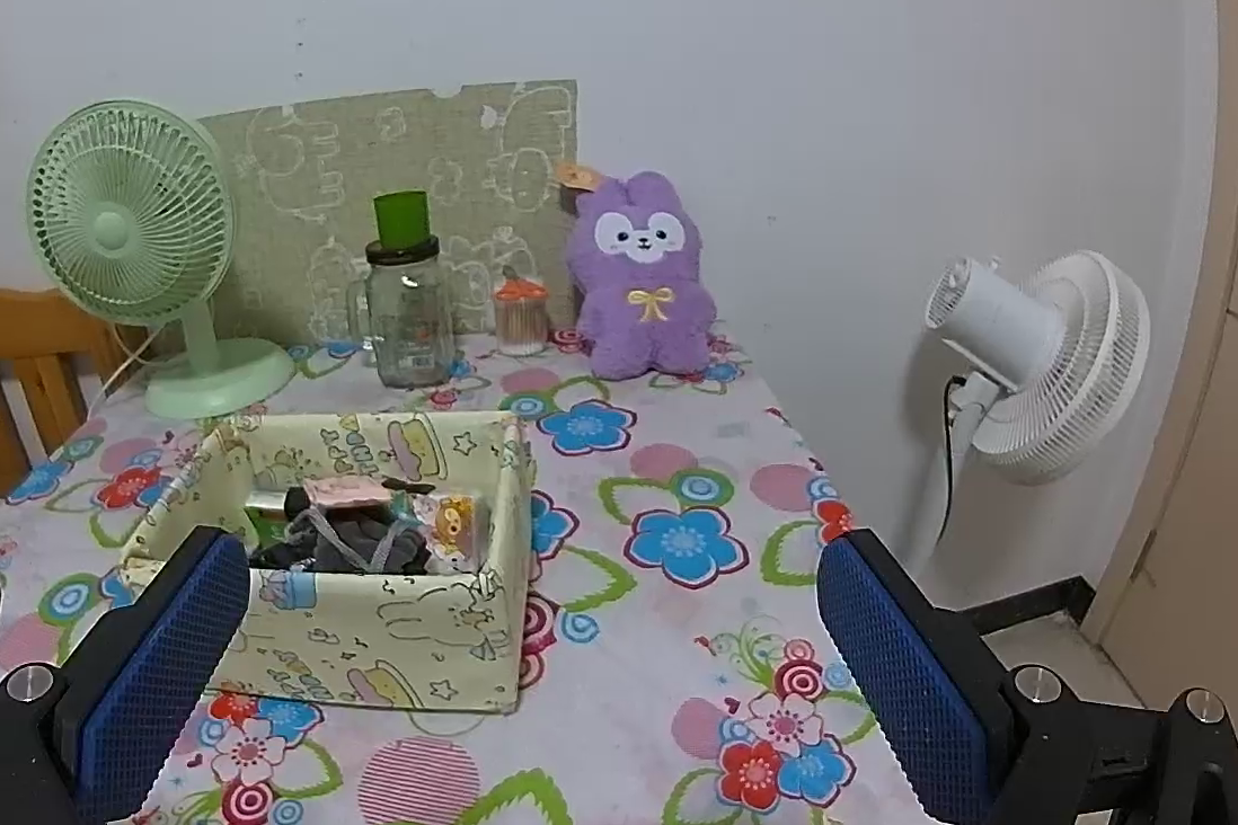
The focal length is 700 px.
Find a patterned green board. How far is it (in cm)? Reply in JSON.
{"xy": [356, 174], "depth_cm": 74.6}
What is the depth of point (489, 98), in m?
0.719
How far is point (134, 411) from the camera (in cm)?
65.8
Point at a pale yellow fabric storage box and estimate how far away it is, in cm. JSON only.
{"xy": [378, 635], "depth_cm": 28.9}
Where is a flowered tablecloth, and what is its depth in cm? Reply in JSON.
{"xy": [650, 738], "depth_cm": 29.6}
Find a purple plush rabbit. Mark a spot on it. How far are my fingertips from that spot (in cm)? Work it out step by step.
Where the fingertips would meet: pixel (537, 529), depth ≈ 12.9 cm
Purple plush rabbit: pixel (640, 281), depth ≈ 66.6 cm
Forward = object depth - fingertip depth = 66.6 - 12.9 = 53.7 cm
Right of the fingertips ≈ 10.5 cm
Down from the fingertips ≈ -9.1 cm
Total distance = √(forward² + right² + down²) = √(53.7² + 10.5² + (-9.1)²) = 55.5 cm
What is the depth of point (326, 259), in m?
0.780
